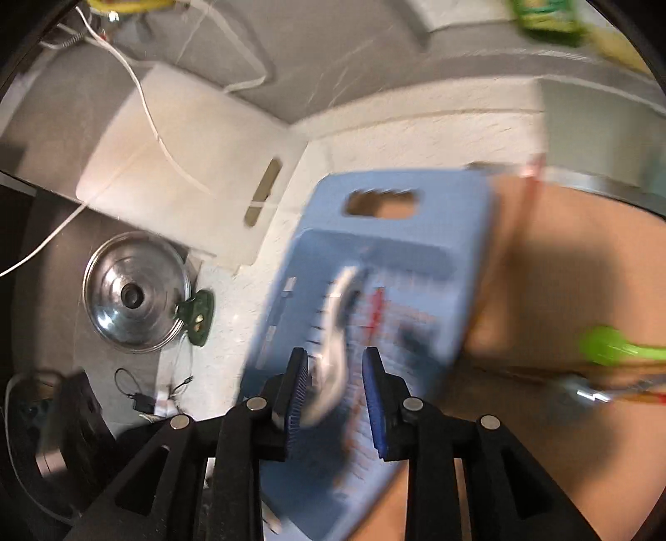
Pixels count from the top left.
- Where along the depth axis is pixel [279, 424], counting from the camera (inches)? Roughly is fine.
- Roughly 3 in from the viewpoint.
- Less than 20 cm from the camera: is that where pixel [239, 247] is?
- No.
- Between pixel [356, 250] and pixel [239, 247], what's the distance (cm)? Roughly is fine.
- About 27 cm, straight-line.
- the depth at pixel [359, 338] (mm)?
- Maybe 251 mm.
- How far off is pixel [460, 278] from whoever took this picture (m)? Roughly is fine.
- Somewhere near 0.14 m.
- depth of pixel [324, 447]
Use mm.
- Around 234 mm.
